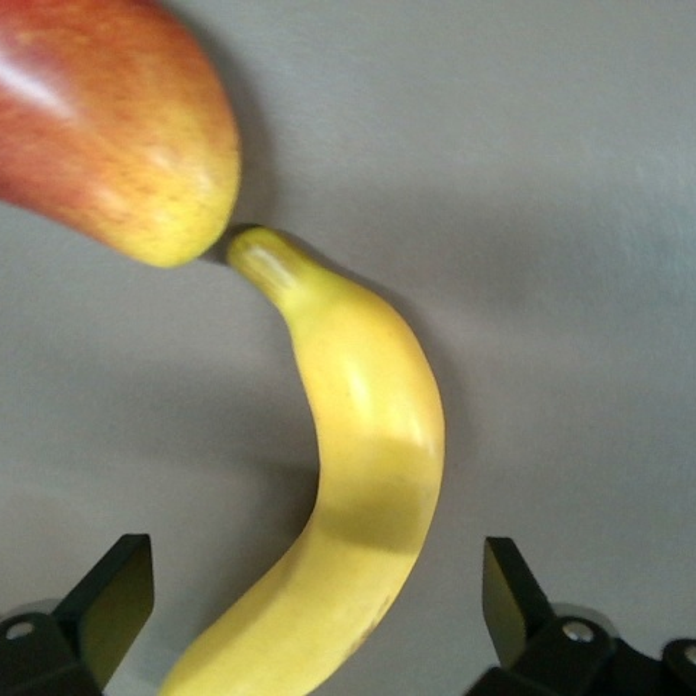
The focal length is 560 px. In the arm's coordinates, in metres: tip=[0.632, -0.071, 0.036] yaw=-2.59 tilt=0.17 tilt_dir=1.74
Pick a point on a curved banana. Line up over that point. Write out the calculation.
Curved banana: at (357, 492)
Going straight down, the gripper lands at: (318, 560)
Offset right in the image ≈ 0.011 m
Offset up in the image ≈ 0.022 m
Image right, in the arm's axes = (cos(yaw), sin(yaw)) = (cos(-2.59), sin(-2.59)) = (-0.852, -0.524)
Image up, in the arm's axes = (-sin(yaw), cos(yaw)) = (0.524, -0.852)
Move = offset right × image right + offset up × image up = 0.011 × (-0.852, -0.524) + 0.022 × (0.524, -0.852) = (0.002, -0.025) m
Target = tip + move = (0.632, -0.071) + (0.002, -0.025) = (0.634, -0.096) m
Length of the move = √(0.002² + (-0.025)²) = 0.025 m
Already lined up (within 0.02 m)? 0.025 ≥ 0.02, so no
